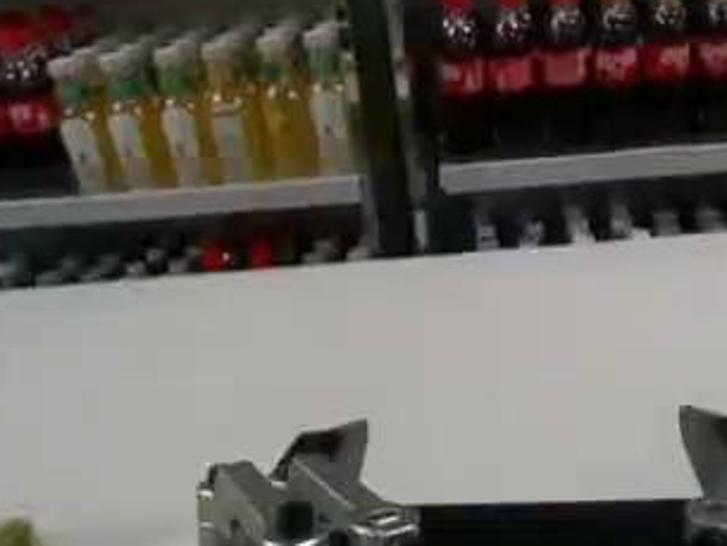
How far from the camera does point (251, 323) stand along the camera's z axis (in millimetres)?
580

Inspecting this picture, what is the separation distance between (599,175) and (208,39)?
2.088ft

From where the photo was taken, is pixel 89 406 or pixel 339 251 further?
pixel 339 251

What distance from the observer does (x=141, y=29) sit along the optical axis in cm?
140.9

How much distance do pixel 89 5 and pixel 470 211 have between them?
2.327 feet

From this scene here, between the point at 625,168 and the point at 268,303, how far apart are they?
64.8 cm

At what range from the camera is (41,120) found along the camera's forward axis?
4.019 feet

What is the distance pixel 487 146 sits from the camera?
1.12m

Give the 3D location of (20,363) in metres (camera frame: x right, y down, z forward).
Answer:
(-0.224, 0.060, 0.576)

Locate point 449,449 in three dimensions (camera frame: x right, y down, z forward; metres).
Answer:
(0.044, 0.089, 0.398)

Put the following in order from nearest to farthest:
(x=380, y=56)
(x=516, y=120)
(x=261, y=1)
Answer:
(x=380, y=56) < (x=516, y=120) < (x=261, y=1)

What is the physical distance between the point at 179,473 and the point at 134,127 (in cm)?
86.8

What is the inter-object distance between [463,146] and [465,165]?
0.04m

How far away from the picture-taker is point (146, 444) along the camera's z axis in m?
0.46

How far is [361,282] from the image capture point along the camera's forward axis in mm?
614

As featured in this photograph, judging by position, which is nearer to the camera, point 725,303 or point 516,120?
point 725,303

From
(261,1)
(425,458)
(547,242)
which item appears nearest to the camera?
(425,458)

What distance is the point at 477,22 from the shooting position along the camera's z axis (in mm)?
1074

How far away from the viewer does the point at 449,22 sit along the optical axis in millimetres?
1068

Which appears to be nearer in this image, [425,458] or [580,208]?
[425,458]

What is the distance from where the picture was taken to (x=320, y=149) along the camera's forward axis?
3.808 feet

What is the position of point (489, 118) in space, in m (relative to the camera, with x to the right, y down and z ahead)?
(0.182, -0.221, 1.113)

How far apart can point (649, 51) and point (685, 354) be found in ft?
2.33
